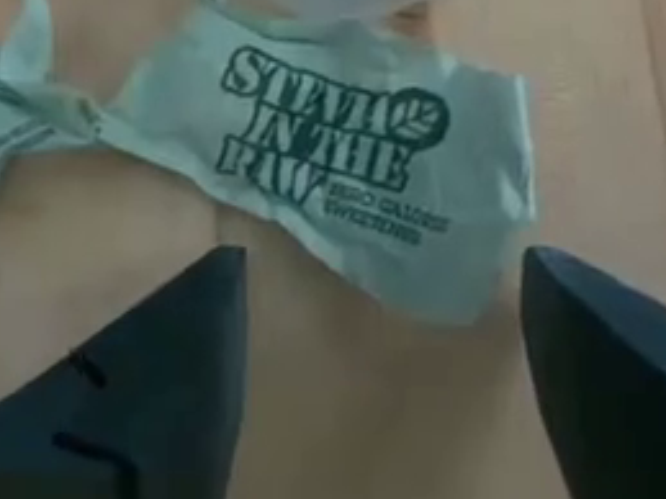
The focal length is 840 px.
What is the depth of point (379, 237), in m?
0.11
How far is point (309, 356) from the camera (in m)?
0.11
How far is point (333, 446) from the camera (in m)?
0.11
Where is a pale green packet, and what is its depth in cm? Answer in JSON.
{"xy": [333, 127], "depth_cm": 11.1}
